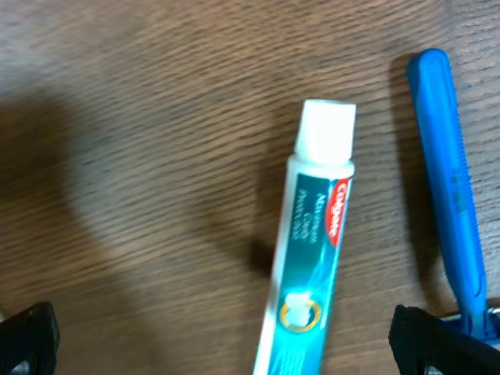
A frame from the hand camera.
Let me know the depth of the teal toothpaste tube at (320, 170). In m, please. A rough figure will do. 0.11 m
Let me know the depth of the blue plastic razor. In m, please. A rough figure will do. 0.13 m
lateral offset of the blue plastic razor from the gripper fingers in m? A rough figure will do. right 0.10 m
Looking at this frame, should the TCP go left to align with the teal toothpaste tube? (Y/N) N
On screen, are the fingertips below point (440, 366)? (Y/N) N
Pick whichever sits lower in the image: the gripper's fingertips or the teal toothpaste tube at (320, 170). the gripper's fingertips
